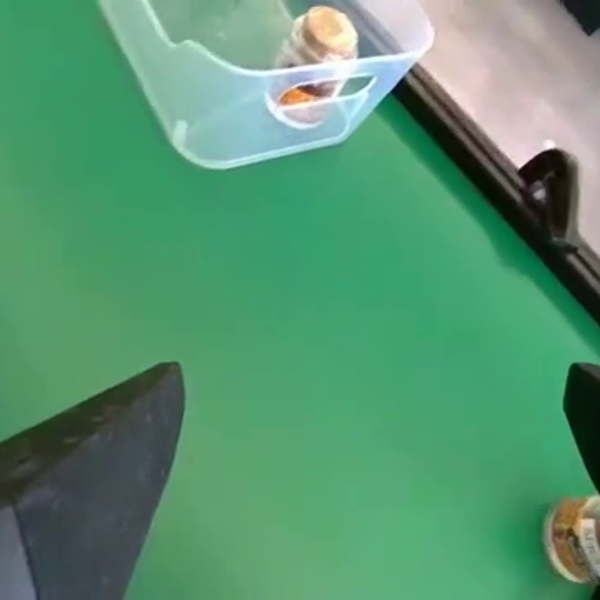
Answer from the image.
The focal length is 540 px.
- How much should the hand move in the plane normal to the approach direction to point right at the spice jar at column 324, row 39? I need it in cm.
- 1.4 centimetres to the left, 8.6 centimetres up
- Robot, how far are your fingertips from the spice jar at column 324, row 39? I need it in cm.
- About 23.4 centimetres
